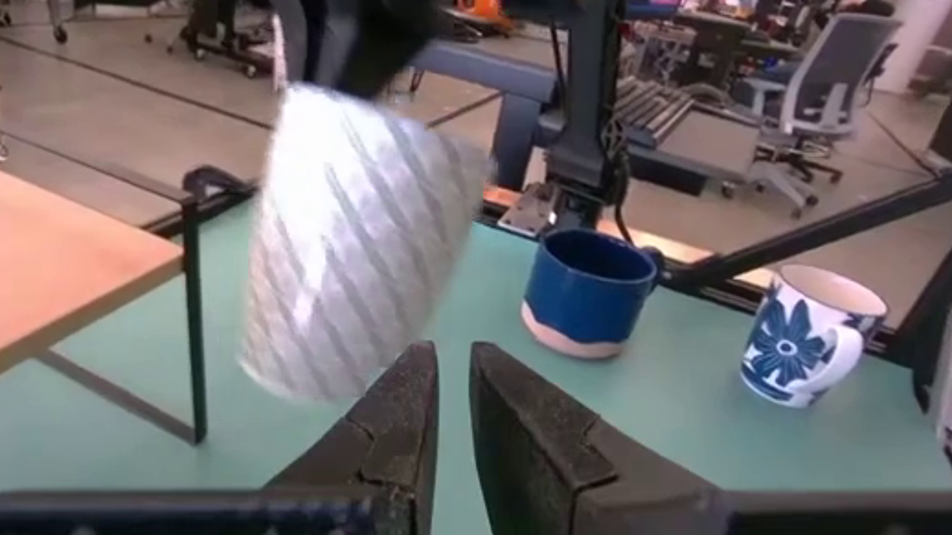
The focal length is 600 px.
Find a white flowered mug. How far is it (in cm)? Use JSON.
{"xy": [822, 313], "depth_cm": 47.9}
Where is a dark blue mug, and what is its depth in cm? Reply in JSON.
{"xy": [581, 328], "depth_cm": 52.8}
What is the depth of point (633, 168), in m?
1.033
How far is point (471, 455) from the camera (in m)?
0.422
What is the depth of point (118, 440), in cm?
38.8
